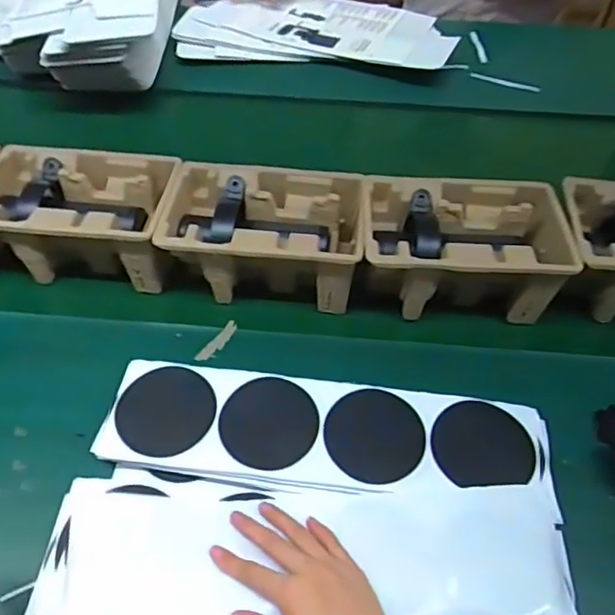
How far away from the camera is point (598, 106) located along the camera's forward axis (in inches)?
39.39

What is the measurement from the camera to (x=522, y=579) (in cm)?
44.3

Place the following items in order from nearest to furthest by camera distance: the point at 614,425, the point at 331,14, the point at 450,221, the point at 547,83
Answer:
the point at 614,425
the point at 450,221
the point at 547,83
the point at 331,14

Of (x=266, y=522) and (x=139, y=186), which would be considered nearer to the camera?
(x=266, y=522)

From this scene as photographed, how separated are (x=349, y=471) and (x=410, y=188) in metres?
0.331

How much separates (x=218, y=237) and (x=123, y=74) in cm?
47.5

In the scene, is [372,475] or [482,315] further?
[482,315]

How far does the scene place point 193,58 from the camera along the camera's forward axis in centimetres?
103.2

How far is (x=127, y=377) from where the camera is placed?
0.572 metres

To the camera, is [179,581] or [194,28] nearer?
[179,581]

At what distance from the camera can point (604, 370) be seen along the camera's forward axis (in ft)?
2.036

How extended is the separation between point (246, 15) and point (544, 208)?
77.8 cm

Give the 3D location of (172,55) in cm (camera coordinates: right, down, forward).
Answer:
(-25.4, -47.5, 104.9)

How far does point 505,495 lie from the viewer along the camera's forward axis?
47.9 centimetres

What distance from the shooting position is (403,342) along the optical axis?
0.682 metres

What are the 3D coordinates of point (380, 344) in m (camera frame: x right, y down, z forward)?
(0.088, 0.045, 0.678)

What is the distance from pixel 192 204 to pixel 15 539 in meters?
0.404

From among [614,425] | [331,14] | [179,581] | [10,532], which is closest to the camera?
[179,581]

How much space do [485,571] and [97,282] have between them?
0.539m

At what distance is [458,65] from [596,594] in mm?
889

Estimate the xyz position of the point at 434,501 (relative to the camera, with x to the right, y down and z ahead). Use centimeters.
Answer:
(11.1, 17.0, 48.6)

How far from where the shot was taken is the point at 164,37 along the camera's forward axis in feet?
3.605

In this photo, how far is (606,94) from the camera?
1.020 metres
